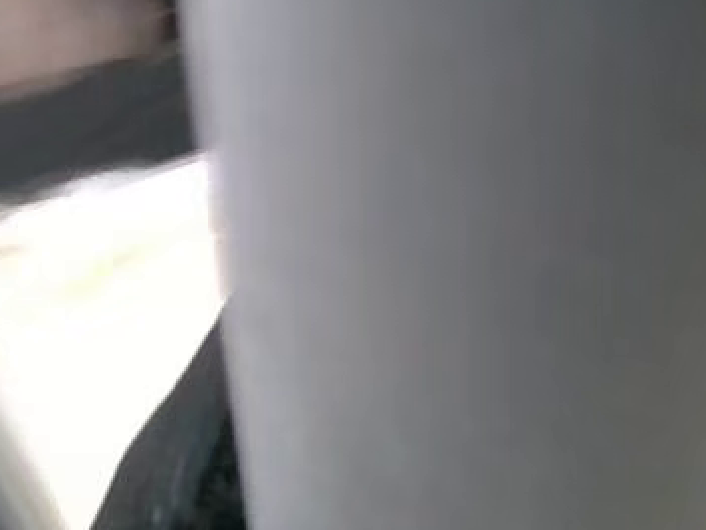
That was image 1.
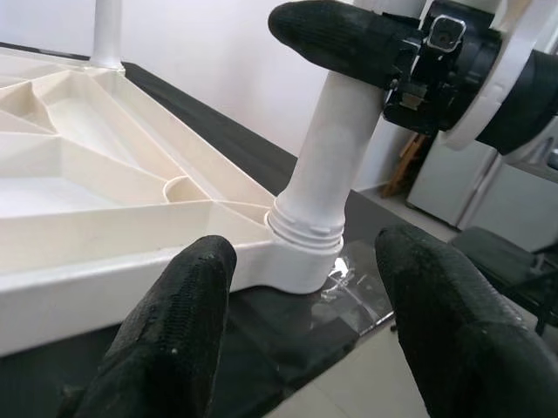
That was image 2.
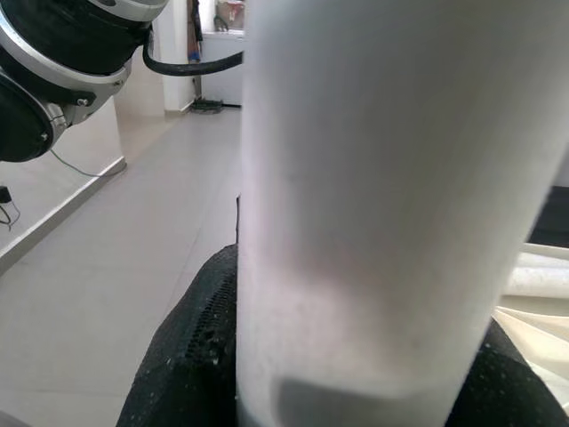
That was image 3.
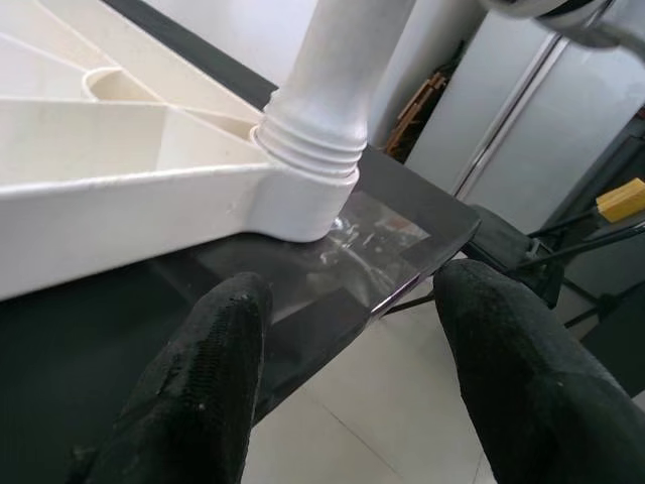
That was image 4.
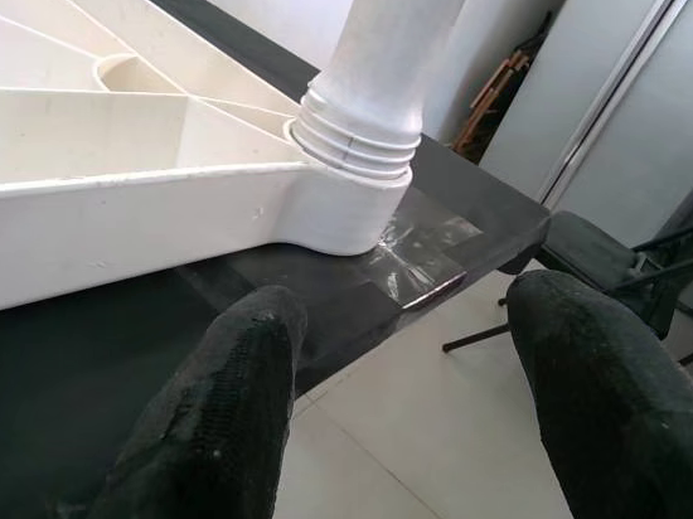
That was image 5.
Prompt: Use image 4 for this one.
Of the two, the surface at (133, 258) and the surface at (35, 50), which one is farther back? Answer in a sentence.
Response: The farther one is the surface at (35, 50).

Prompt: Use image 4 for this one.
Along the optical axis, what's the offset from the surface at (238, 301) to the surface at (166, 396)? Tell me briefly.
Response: Just about -2 centimeters.

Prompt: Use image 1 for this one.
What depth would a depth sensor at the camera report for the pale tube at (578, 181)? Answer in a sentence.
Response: The camera is 6 centimeters from the pale tube at (578, 181).

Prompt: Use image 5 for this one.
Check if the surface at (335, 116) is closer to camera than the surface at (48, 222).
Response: no

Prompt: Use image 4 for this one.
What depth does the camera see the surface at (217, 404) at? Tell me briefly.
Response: Around 6 centimeters.

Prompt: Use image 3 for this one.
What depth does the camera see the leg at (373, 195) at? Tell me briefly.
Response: Roughly 6 centimeters from the viewpoint.

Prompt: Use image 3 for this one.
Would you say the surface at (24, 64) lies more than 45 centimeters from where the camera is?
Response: no

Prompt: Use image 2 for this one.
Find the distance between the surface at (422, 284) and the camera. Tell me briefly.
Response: Close to 7 centimeters.

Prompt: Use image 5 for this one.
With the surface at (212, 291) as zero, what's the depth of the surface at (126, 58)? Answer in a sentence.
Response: That's about 4 centimeters.

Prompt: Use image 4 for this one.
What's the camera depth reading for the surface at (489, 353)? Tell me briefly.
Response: About 7 centimeters.

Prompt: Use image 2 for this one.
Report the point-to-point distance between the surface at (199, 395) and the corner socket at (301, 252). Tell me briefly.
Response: 18 centimeters or so.

